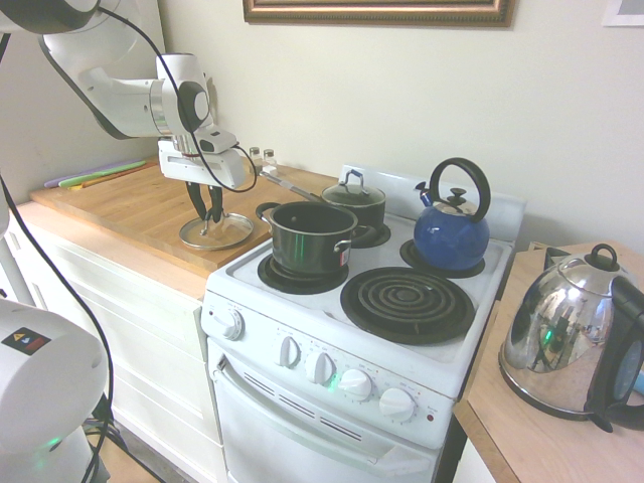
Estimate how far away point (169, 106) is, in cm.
65.2
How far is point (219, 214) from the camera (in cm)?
89.4
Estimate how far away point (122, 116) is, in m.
0.66
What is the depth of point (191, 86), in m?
0.68
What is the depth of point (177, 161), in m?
0.85
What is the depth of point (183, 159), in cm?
83.7
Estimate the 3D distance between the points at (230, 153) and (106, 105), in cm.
23.1
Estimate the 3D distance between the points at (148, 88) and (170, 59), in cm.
8.1
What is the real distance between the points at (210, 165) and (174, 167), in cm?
10.1
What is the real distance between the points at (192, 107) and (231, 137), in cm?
13.5
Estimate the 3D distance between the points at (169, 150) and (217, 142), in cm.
13.8
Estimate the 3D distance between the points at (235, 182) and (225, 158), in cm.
5.3
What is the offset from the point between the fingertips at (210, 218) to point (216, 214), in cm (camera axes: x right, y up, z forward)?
2.2, 0.7, -3.0
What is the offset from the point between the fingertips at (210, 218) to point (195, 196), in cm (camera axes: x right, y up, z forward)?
-2.5, 4.7, -3.0
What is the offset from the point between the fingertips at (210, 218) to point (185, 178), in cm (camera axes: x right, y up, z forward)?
-3.9, 8.4, -5.5
